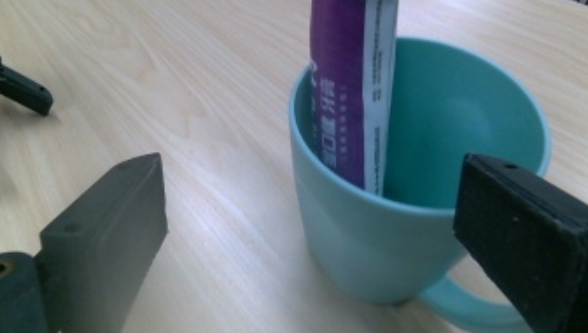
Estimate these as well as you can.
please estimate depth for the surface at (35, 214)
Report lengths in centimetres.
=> 22.8
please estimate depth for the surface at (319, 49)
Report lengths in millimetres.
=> 134
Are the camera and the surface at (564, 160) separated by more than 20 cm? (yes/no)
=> yes
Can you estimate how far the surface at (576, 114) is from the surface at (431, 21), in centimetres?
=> 14.0
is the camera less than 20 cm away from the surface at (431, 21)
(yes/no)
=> no
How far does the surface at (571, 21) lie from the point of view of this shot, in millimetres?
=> 339
